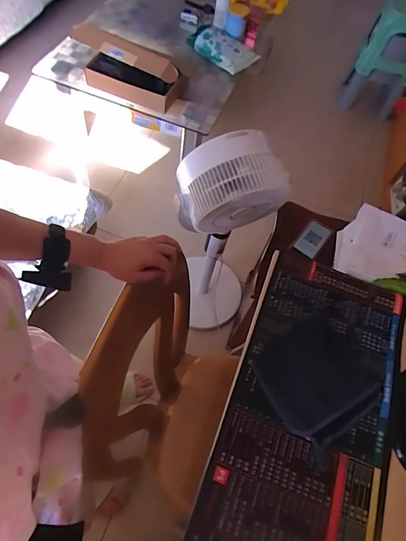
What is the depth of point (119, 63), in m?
1.353
